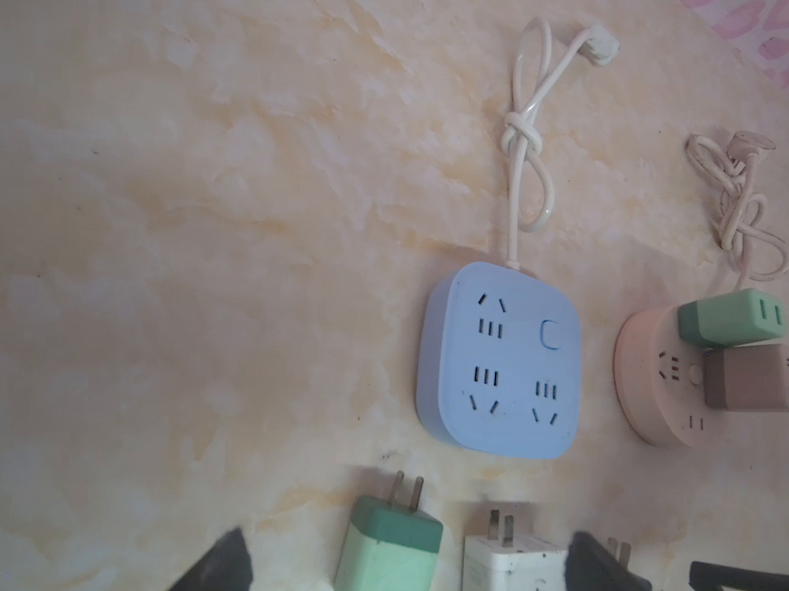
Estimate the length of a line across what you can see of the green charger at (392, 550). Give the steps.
Physical size ≈ 4.5 cm
Edges: (344, 538), (436, 561)
Apparent size = √((436 - 344)² + (561 - 538)²) = 95 px
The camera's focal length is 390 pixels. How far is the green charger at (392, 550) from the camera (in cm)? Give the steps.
Distance from the camera = focal length × physical size / apparent size = 390 × 4.5 / 95 = 18.5 cm
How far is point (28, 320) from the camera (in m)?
0.156
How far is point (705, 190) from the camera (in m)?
0.380
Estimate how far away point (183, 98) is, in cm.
19.2
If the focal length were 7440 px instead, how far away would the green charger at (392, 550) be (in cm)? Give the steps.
Distance from the camera = focal length × physical size / apparent size = 7440 × 4.5 / 95 = 352.4 cm
